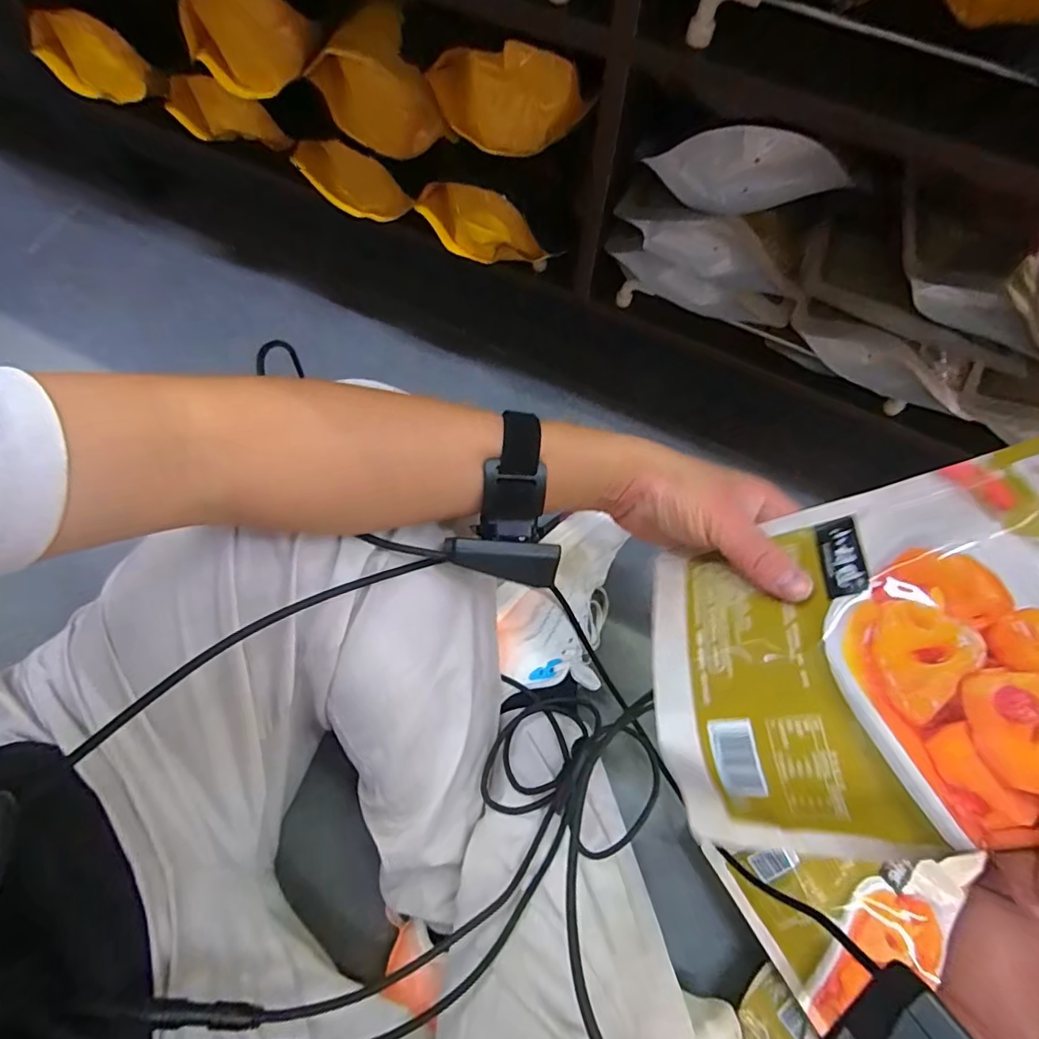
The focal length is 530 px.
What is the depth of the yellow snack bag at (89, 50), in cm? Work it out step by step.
Edge pixels: (40, 9), (134, 103)
True size ~ 12.4 cm
Size in the image = sqrt((134 - 40)**2 + (103 - 9)**2) = 133 px
Distance = focal length * true size / size in the image = 530 * 12.4 / 133 = 49.4 cm
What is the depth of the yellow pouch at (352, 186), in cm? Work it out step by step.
Edge pixels: (303, 141), (394, 221)
True size ~ 11.0 cm
Size in the image = sqrt((394 - 303)**2 + (221 - 141)**2) = 121 px
Distance = focal length * true size / size in the image = 530 * 11.0 / 121 = 48.2 cm
